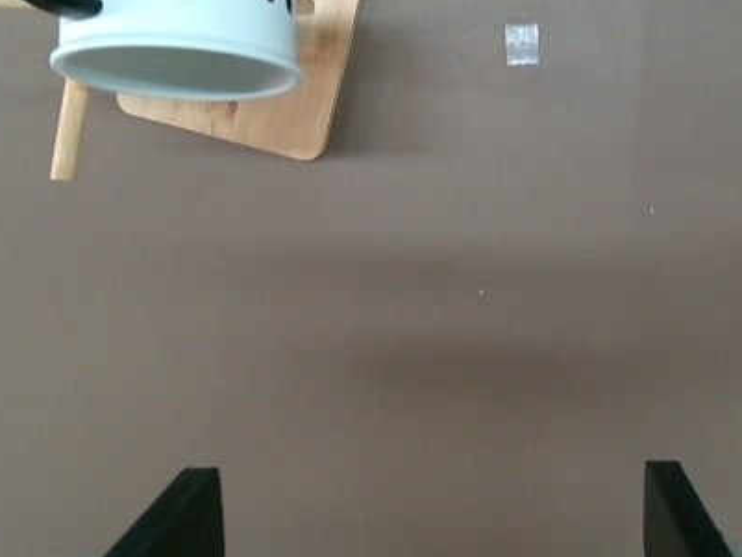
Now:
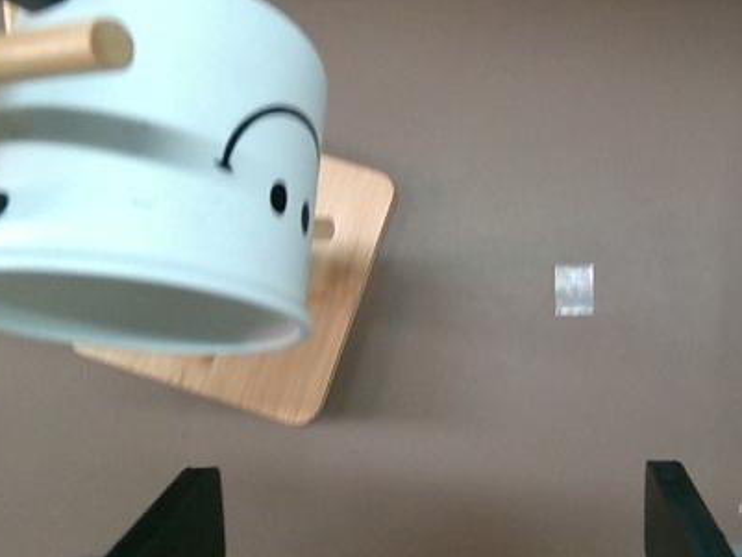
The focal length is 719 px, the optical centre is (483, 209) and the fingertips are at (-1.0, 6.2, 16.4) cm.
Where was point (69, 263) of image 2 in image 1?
[147, 40]
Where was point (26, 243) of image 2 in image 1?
[117, 29]
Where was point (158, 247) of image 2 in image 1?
[198, 27]
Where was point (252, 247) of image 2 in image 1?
[256, 24]
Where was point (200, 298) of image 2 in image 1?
[227, 60]
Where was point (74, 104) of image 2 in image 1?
out of view
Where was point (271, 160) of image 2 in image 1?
out of view
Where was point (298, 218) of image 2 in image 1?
[284, 2]
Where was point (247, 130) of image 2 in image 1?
out of view
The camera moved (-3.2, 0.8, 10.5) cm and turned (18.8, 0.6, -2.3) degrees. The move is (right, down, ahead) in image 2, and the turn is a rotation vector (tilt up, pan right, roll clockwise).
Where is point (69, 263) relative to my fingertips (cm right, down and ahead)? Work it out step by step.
Same point in image 1: (147, 40)
Lens distortion: small
Corrected for the turn = (147, 40) rotated by (-18.8, -0.6, 2.3) degrees = (148, 266)
Disparity in x = 148 - 69 = 79 px
Pixels from centre = 148 - 483 = -335 px
Depth = (focal length × move right - pixels from centre × move ahead) / disparity = (719 × (-3.2) - (-335) × 10.5) / 79 = (-2300.8 - (-3517.5)) / 79 = 1216.7 / 79 = 15.4 cm
Right of the camera = (x - centre x) × depth / focal length = (69 - 483) × 15.4 / 719 = -8.9 cm
Down from the camera = (y - centre y) × depth / focal length = (263 - 209) × 15.4 / 719 = 1.2 cm
From the fingertips = (right, down, depth) - fingertips = (-8.9, 1.2, 15.4) - (-1.0, 6.2, 16.4) = (-7.9, -5.0, -1.0) cm
Would closing now pinch that exact spot? no
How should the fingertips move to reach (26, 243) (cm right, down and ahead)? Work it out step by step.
Same point in image 1: (117, 29)
Lens distortion: small
Corrected for the turn = (117, 29) rotated by (-18.8, -0.6, 2.3) degrees = (121, 254)
Disparity in x = 121 - 26 = 95 px
Pixels from centre = 121 - 483 = -362 px
Depth = (focal length × move right - pixels from centre × move ahead) / disparity = (719 × (-3.2) - (-362) × 10.5) / 95 = (-2300.8 - (-3801)) / 95 = 1500.2 / 95 = 15.8 cm
Right of the camera = (x - centre x) × depth / focal length = (26 - 483) × 15.8 / 719 = -10.0 cm
Down from the camera = (y - centre y) × depth / focal length = (243 - 209) × 15.8 / 719 = 0.7 cm
From the fingertips = (right, down, depth) - fingertips = (-10.0, 0.7, 15.8) - (-1.0, 6.2, 16.4) = (-9.0, -5.5, -0.6) cm
Would closing now pinch that exact spot? no
